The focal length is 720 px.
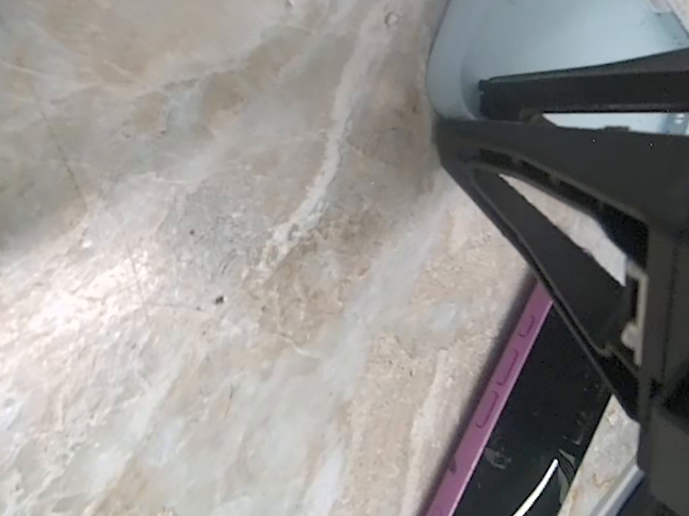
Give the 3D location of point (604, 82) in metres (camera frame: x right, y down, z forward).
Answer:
(0.060, -0.040, 0.173)

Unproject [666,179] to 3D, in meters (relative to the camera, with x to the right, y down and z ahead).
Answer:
(0.057, -0.014, 0.136)

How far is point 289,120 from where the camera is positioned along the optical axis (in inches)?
6.26

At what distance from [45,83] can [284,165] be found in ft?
0.19

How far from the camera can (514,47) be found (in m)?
0.21

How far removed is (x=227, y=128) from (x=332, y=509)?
4.24 inches

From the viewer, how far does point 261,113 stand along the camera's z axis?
153mm

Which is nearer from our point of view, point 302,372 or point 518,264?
point 302,372

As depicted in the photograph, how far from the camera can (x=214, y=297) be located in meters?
0.16

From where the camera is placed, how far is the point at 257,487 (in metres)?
0.18

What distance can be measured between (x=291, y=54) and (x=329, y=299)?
59 millimetres

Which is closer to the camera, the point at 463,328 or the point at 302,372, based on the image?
the point at 302,372

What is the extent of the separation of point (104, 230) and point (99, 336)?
0.066ft

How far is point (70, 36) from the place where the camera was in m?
0.12

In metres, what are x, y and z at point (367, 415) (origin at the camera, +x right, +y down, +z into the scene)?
(0.005, 0.040, 0.206)

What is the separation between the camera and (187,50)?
0.445ft

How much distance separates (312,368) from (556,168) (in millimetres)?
75

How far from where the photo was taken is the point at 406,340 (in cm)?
21.1

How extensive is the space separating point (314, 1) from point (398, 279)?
77mm

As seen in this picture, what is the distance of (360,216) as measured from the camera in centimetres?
18.4
